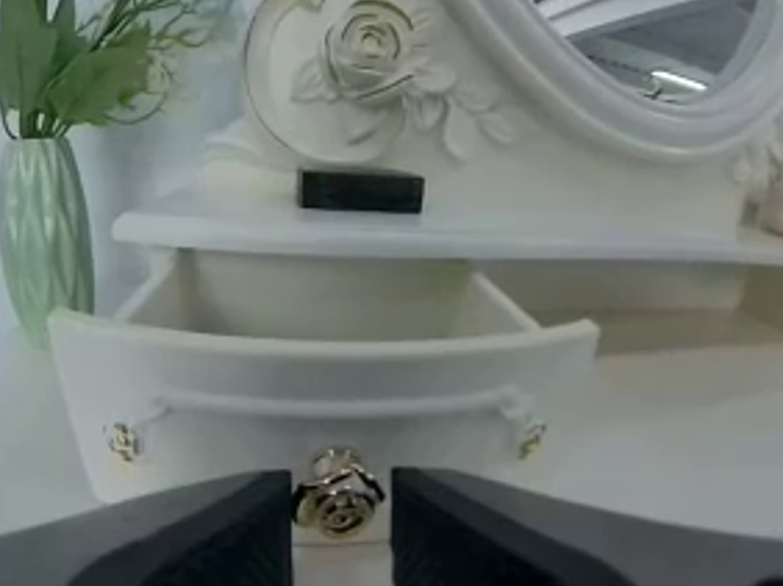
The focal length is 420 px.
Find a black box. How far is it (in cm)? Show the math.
Pixel: (356, 193)
Opposite edges: (297, 189), (422, 194)
Apparent size = √((422 − 297)² + (194 − 189)²) = 125 px
True size ≈ 6.3 cm
Depth = focal length × true size ÷ apparent size = 420 × 6.3 ÷ 125 = 21.2 cm
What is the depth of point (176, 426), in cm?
11.0
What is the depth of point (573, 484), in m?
0.153
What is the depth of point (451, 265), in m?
0.204
